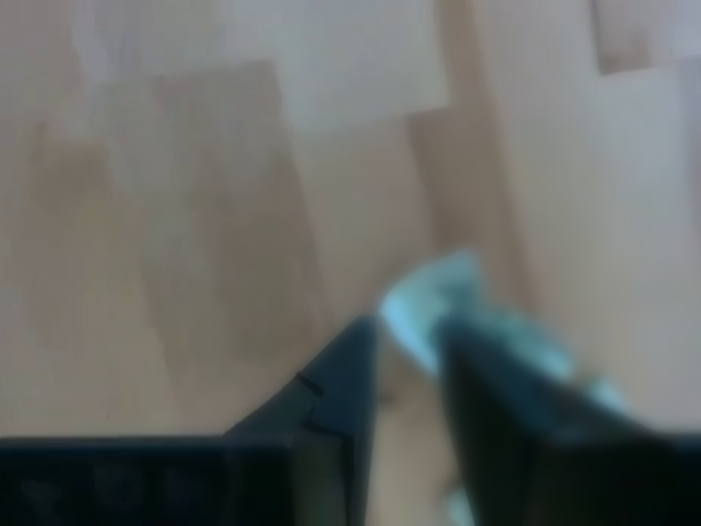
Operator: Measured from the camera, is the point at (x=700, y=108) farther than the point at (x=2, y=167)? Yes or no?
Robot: yes
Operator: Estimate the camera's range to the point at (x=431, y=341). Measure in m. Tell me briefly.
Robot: Maybe 0.126 m.
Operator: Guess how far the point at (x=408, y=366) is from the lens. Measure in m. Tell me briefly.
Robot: Around 0.130 m.
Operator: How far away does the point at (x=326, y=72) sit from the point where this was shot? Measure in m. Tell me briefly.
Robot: 0.120 m from the camera.
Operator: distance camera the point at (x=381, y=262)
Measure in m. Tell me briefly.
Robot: Estimated at 0.126 m.
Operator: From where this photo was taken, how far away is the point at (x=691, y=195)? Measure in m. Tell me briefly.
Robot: Approximately 0.136 m.
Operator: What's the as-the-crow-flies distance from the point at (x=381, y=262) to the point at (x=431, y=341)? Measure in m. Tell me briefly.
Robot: Somewhere around 0.025 m.
